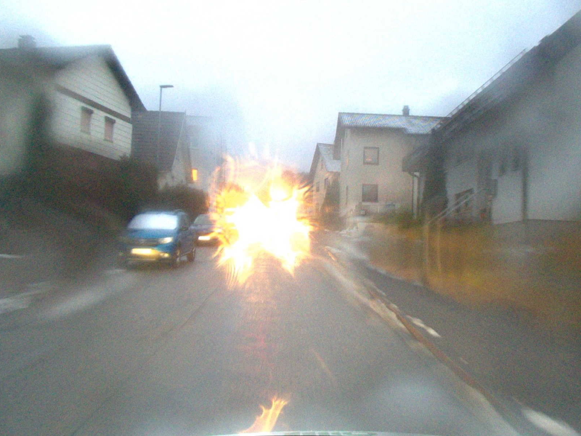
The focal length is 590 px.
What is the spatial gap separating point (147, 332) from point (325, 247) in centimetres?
1884

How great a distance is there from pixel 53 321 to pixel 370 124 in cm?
3909

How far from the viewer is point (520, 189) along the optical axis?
48.9 feet

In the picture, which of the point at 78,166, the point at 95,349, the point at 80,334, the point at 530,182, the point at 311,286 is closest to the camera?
the point at 95,349

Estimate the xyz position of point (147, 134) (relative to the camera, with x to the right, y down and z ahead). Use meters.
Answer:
(-10.58, -5.85, 43.48)

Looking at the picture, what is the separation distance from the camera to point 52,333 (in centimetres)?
741

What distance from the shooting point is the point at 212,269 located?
52.5 ft

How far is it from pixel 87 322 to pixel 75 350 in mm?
1788

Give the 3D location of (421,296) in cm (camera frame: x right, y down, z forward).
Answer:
(240, 137, 1071)

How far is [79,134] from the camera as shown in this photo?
27.6 m

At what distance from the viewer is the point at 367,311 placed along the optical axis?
31.5ft

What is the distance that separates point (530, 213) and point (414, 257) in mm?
4773

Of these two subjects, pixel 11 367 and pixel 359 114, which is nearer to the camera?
pixel 11 367

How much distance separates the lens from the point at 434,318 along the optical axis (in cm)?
829

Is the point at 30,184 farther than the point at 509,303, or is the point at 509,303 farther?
the point at 30,184

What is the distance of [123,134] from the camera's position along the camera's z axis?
31479 millimetres

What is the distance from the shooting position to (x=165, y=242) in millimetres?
16182

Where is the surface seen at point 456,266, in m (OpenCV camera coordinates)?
(3.88, 1.08, 13.64)

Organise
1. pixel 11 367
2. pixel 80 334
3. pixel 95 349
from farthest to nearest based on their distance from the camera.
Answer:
pixel 80 334, pixel 95 349, pixel 11 367

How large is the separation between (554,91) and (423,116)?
118 ft

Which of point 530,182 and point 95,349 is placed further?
point 530,182

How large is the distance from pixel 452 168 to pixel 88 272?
1314cm

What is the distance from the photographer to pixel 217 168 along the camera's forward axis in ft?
206
